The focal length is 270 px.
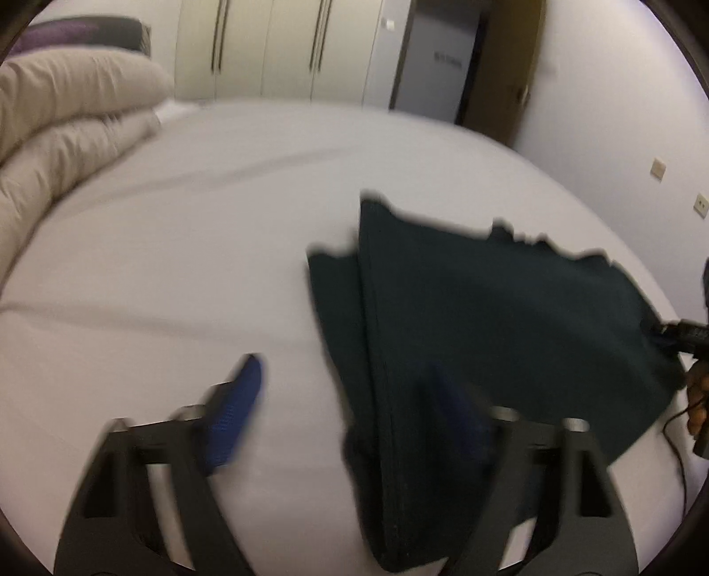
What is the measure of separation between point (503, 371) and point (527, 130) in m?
2.61

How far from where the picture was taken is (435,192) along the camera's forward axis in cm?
32.6

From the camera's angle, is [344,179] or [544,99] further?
[544,99]

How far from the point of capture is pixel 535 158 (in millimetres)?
1652

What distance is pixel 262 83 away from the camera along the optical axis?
1.66 m

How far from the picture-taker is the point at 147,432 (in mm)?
60

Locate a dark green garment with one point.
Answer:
(478, 318)

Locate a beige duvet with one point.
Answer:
(67, 123)

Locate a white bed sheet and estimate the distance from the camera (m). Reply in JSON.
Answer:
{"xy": [177, 249], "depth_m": 0.169}

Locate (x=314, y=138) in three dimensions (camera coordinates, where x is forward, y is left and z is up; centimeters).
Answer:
(45.1, 6.7, 29.5)

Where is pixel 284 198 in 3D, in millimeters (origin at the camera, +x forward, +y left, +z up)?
(246, 63, 92)

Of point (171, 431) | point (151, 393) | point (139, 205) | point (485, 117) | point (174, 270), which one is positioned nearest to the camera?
point (171, 431)

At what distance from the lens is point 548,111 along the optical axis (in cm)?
137.1

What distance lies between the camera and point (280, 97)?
178.0cm

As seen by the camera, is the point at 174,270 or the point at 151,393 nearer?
the point at 151,393

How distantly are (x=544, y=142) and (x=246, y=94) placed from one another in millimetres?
2479

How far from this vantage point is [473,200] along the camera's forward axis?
1.098 ft

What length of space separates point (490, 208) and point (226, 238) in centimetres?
33.0

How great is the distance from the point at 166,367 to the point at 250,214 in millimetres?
151

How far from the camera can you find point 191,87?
1510mm
